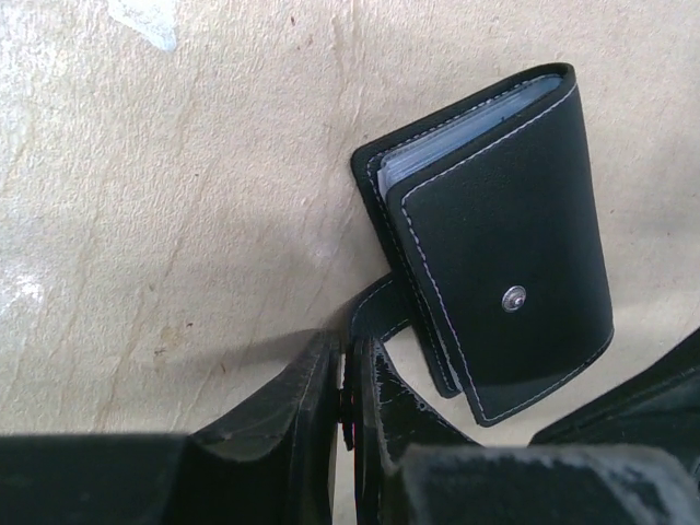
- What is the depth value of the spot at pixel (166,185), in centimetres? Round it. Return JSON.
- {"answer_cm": 13}
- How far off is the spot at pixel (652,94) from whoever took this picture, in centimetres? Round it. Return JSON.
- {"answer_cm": 17}
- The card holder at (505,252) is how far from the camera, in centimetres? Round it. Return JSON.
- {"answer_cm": 14}
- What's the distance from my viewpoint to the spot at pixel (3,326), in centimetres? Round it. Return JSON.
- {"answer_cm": 12}
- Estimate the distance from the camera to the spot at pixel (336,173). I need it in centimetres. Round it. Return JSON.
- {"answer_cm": 14}
